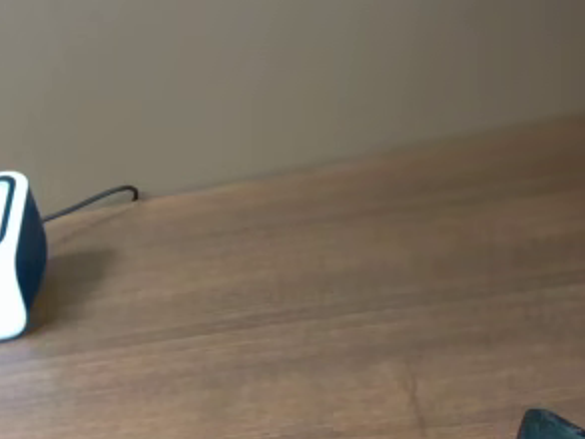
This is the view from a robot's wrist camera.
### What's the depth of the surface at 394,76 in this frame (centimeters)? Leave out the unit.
59.7

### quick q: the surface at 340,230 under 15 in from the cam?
No.

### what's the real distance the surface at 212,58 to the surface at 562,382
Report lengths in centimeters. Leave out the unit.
37.8

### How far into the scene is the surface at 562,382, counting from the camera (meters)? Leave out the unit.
0.350

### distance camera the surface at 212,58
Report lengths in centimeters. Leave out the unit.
57.2

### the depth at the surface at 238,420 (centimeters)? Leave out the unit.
35.4

